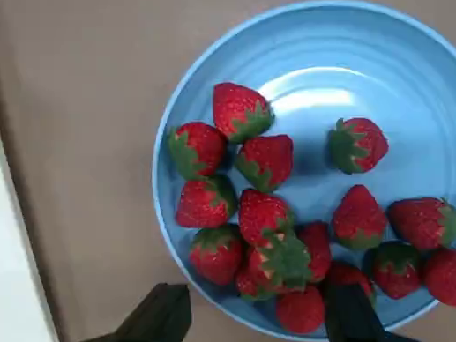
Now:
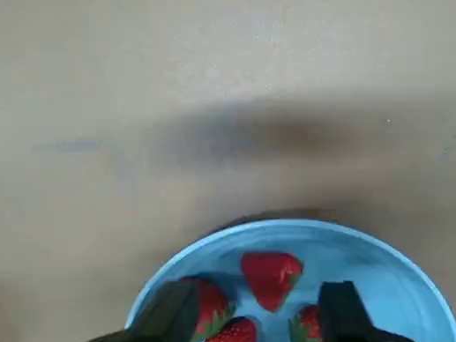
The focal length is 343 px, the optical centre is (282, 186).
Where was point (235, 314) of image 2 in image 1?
[271, 133]
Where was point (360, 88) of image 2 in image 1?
out of view
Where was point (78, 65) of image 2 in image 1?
out of view
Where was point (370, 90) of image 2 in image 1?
out of view
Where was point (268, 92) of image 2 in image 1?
out of view
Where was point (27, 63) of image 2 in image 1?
out of view
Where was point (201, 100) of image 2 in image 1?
out of view
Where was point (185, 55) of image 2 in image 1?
out of view
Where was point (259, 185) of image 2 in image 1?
out of view
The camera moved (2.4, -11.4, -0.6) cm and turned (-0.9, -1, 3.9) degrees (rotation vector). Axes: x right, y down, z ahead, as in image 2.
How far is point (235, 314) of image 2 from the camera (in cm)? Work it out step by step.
In image 1: (271, 133)
Lens distortion: small
Corrected for the turn = (271, 133) rotated by (0.9, 1, -3.9) degrees = (273, 128)
Shift in y = 128 - 314 = -186 px
Pixels from centre = 128 - 186 = -58 px
Depth = (focal length · move down - pixels from centre · move ahead) / shift = (343 · (-11.4) - (-58) · (-0.6)) / (-186) = (-3910.2 - 34.8) / (-186) = -3945 / (-186) = 21.2 cm
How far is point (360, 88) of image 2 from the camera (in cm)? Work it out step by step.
In image 1: out of view, so can't triangulate
Depth by eye ≈ 18.2 cm
